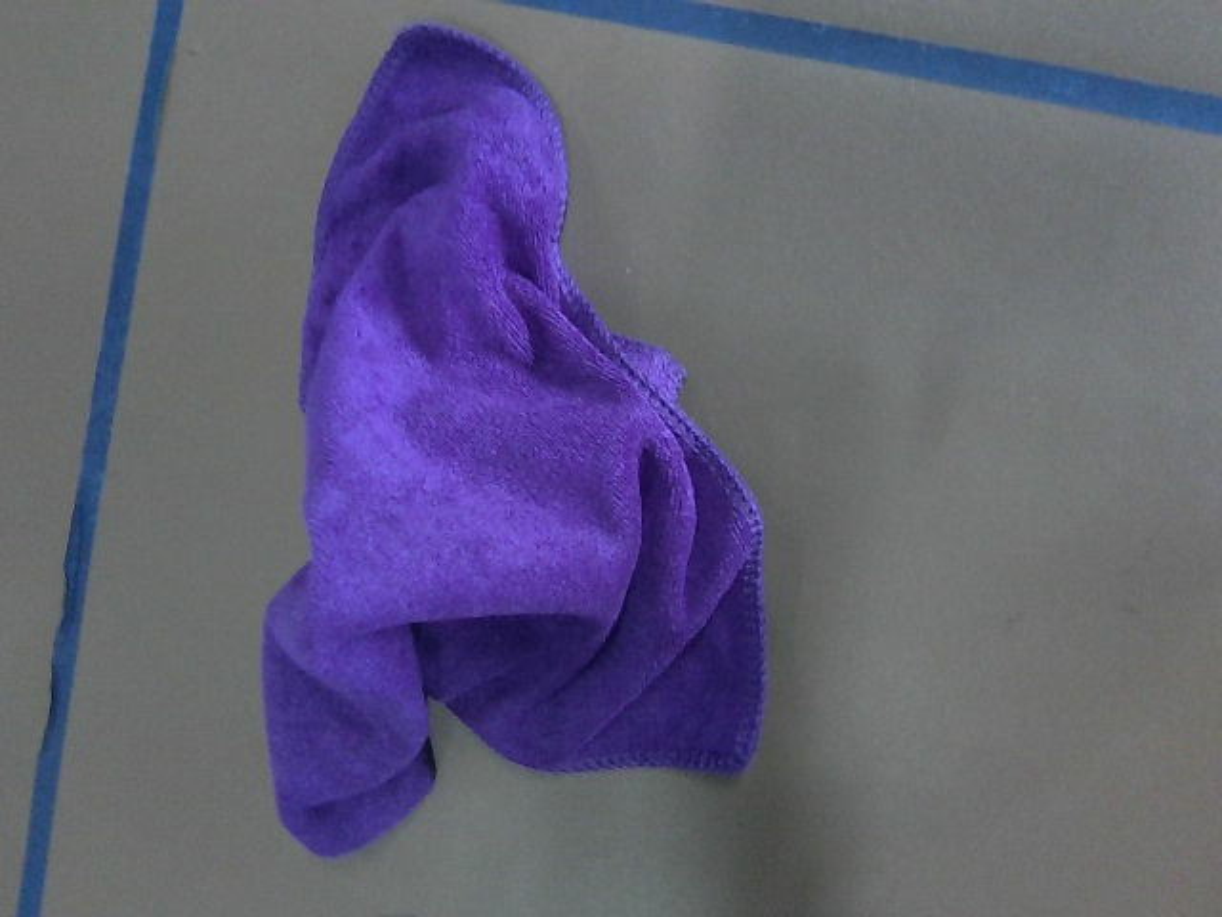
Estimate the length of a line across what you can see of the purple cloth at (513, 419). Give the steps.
Physical span ≈ 21.8 cm
Edges: (513, 62), (513, 759)
Span in the image = 759 − 62 = 697 px
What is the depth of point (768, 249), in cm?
26.4
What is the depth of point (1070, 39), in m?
0.243
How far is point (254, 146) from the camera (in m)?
0.290
